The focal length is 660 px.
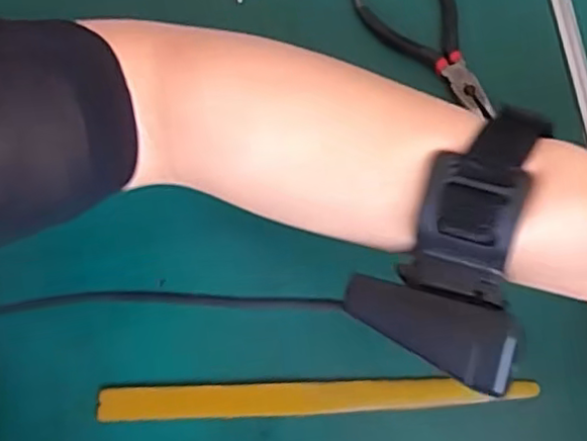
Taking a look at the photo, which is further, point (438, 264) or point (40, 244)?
point (40, 244)

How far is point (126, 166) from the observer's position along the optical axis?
0.280m

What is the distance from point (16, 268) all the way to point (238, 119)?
0.602 feet

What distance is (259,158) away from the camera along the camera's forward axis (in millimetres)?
262

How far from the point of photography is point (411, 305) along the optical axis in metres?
0.250

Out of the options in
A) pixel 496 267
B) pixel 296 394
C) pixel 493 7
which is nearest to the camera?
pixel 496 267

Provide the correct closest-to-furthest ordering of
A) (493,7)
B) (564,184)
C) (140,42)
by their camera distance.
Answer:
(564,184), (140,42), (493,7)

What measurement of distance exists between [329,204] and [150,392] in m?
0.160

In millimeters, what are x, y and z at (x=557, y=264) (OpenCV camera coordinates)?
(94, 16, 228)

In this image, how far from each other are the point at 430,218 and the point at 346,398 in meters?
0.144

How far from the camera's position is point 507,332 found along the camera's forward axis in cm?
23.3

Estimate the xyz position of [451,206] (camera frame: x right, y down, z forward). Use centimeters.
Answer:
(5.6, -0.5, 23.1)

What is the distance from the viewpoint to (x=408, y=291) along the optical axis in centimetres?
25.2

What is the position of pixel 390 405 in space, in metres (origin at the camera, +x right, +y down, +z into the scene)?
(0.051, 0.097, 0.342)

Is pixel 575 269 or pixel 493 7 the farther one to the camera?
pixel 493 7

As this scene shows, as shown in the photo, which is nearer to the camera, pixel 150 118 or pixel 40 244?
pixel 150 118

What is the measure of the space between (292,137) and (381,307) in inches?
2.95

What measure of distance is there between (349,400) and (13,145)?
205 mm

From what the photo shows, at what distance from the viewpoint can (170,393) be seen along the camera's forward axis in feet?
1.156

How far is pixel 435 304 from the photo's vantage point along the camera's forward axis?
245 millimetres

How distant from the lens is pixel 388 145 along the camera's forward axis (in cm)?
24.2

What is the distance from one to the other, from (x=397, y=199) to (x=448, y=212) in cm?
2.2

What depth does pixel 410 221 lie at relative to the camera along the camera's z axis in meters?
0.248
